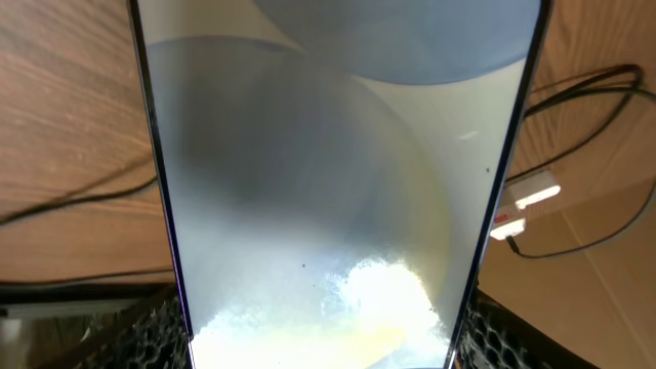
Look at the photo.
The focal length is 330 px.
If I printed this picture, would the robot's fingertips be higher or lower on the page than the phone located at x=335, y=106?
lower
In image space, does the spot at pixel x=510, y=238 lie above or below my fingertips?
above
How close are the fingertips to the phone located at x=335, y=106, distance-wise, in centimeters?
5.7
